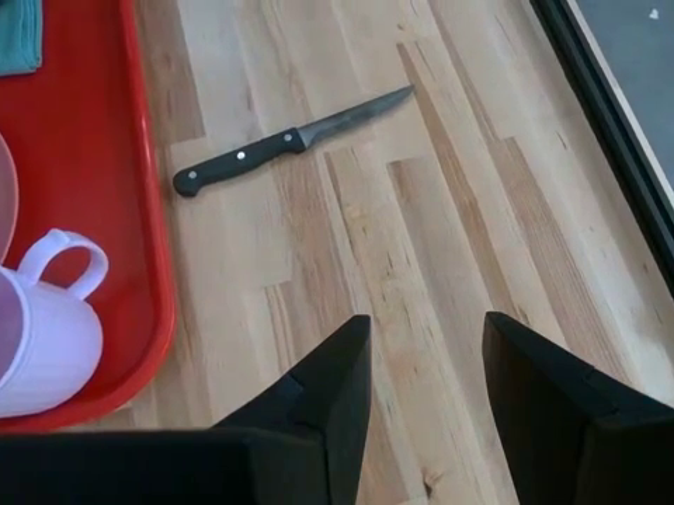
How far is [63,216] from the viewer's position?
36.4 centimetres

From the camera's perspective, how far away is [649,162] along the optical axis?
0.35m

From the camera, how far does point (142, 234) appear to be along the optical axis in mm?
356

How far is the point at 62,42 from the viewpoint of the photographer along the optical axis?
413 mm

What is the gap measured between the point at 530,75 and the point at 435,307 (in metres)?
0.23

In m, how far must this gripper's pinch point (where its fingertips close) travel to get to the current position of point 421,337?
0.23

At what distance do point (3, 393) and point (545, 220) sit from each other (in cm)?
36.5

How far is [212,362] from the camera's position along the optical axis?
331mm

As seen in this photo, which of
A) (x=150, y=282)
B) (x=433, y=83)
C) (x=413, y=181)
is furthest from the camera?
(x=433, y=83)

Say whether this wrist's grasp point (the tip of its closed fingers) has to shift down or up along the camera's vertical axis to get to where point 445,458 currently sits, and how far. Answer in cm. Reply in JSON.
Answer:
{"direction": "down", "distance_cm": 12.1}

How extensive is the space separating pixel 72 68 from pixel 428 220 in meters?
0.33

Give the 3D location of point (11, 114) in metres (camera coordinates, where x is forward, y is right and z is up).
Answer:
(0.393, -0.260, 0.111)

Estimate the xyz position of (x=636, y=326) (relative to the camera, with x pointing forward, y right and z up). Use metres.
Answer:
(0.325, 0.228, -0.056)

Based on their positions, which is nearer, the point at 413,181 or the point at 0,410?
the point at 0,410

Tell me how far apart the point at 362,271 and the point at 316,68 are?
0.19 metres

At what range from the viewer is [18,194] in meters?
0.37

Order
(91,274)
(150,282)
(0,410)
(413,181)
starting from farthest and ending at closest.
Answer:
(413,181), (150,282), (91,274), (0,410)

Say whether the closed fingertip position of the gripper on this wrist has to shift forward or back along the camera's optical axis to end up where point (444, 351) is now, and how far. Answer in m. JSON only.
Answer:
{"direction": "forward", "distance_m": 0.219}

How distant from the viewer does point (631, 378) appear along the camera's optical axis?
314 millimetres

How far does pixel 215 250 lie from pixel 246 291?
40 mm

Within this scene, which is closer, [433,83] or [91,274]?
[91,274]

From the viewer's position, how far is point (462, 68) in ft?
1.31

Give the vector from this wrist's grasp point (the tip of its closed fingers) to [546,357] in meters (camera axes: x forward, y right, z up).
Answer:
(-0.031, 0.015, 0.001)

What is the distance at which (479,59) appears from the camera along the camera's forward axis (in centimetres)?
40.1

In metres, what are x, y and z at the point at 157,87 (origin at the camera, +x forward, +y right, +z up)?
(0.401, -0.150, 0.139)

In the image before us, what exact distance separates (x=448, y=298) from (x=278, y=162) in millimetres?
173

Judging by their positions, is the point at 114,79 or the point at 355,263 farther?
the point at 114,79
